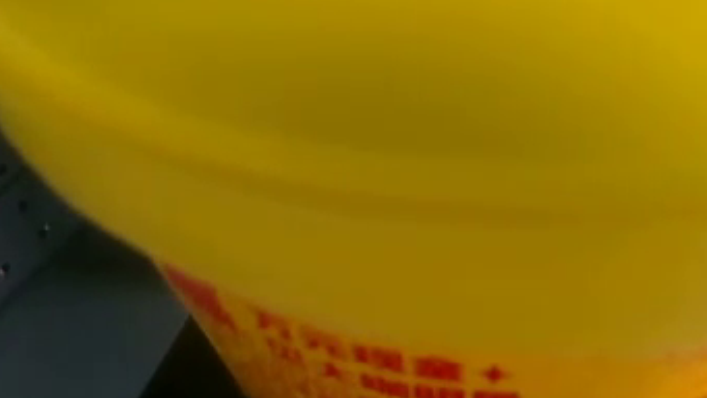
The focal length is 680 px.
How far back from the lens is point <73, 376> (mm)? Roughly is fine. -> Looks like 329 mm.
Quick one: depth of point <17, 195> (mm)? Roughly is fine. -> The depth is 342 mm.
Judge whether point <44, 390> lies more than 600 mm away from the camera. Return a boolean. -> false
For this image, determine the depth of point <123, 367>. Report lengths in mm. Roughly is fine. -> I'd estimate 331 mm.
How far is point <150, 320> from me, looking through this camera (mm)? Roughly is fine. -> Point <150, 320> sits about 344 mm away.
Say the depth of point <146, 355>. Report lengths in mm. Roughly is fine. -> Approximately 334 mm.
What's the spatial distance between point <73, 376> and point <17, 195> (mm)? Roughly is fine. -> ~91 mm
